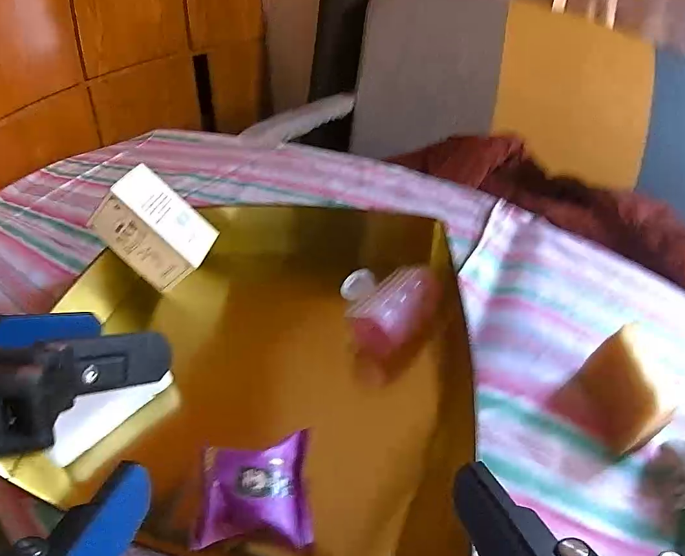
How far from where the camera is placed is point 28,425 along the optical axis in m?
0.061

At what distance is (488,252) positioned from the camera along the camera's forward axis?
383mm

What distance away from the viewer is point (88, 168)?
640mm

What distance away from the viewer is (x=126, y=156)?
0.660m

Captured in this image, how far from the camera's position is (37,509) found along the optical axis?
0.518 feet

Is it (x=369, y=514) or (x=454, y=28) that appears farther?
(x=454, y=28)

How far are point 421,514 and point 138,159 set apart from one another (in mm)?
708

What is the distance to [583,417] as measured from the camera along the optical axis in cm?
22.8

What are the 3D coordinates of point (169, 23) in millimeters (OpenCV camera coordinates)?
(-467, -783, 921)

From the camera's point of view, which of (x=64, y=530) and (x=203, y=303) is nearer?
(x=64, y=530)

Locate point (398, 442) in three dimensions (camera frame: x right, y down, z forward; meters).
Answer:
(0.034, 0.093, 0.213)

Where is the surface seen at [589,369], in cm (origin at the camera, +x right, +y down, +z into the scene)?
(18.1, 5.7, 24.4)

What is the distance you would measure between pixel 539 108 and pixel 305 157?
0.611m

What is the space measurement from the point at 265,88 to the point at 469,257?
1.315 m

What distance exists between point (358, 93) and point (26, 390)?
3.609 feet

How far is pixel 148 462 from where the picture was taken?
0.194 metres

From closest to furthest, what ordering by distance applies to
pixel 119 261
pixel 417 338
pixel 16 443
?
pixel 16 443
pixel 417 338
pixel 119 261

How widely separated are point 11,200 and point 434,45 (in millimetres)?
1012

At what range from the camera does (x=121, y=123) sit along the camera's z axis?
909 mm

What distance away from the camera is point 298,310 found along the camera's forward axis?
30.2cm

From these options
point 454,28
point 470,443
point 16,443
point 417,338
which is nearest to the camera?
point 16,443

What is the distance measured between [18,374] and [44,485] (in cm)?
19.0

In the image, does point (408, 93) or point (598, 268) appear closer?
point (598, 268)
